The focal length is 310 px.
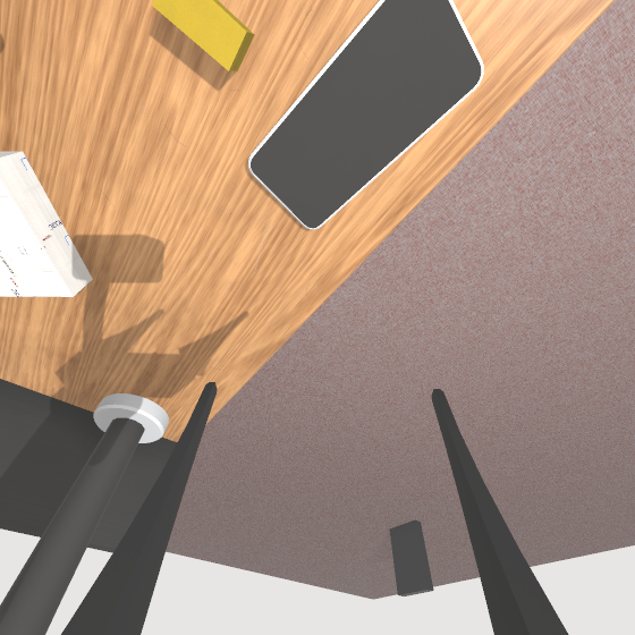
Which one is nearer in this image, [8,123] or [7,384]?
[8,123]

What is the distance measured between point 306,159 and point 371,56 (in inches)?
2.64

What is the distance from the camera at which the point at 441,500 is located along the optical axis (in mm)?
2446

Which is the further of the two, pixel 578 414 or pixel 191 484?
pixel 191 484

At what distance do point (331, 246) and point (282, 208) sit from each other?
5.1 cm

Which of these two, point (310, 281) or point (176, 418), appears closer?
point (310, 281)

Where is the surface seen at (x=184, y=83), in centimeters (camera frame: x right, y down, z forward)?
(-8.5, -14.9, 20.0)

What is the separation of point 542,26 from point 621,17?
3.217 ft

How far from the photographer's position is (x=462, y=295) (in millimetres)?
1247

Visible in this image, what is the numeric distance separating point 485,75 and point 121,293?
13.28 inches

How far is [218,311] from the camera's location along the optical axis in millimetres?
315

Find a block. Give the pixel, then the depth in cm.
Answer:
(210, 28), 16.7 cm

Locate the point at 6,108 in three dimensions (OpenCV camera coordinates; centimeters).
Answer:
(-21.0, -14.1, 21.2)

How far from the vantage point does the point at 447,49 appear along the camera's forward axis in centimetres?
17.9

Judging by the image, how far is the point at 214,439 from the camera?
6.562 feet

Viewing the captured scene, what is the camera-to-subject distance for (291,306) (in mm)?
308

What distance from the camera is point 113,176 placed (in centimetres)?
23.7

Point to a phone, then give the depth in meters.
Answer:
[367,107], 0.197 meters

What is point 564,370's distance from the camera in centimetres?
149.1
